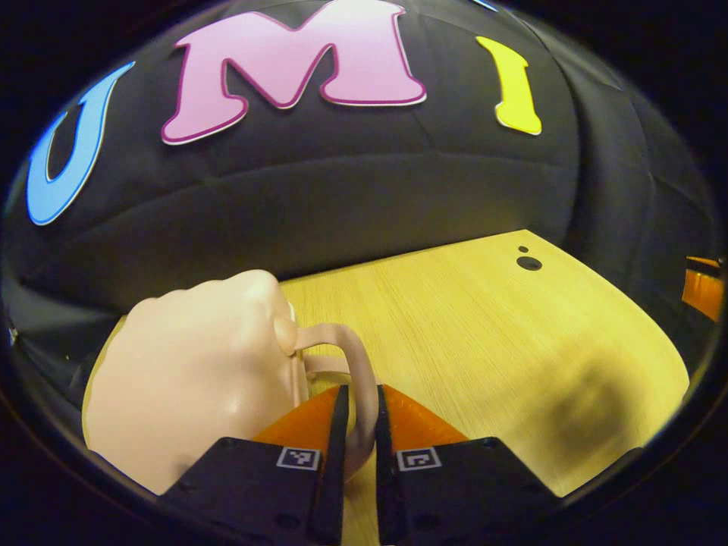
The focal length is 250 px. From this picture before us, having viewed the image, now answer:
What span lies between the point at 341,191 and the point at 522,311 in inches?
14.28

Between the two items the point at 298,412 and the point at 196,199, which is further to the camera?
the point at 196,199

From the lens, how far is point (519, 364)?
264 mm

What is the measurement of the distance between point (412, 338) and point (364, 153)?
308 millimetres

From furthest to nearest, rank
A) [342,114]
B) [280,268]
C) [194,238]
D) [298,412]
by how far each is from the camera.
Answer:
1. [280,268]
2. [194,238]
3. [342,114]
4. [298,412]

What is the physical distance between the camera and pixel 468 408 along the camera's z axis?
0.745 feet

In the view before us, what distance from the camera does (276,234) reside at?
355 mm

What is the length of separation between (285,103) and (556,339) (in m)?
0.538

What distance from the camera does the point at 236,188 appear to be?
0.922 feet

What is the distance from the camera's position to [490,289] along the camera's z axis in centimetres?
39.3

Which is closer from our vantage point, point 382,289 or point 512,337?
point 512,337

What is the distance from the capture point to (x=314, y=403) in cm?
11.0

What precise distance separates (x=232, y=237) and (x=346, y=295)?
8.71 inches

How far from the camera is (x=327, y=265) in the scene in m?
0.431

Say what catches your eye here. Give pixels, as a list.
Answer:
- smooth pink hard-shell suitcase [196, 378]

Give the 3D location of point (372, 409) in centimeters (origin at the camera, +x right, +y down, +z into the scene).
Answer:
(0.5, 7.9, 10.7)

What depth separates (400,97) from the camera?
25.1 centimetres

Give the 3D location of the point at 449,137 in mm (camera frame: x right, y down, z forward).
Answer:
(134, -242, 310)
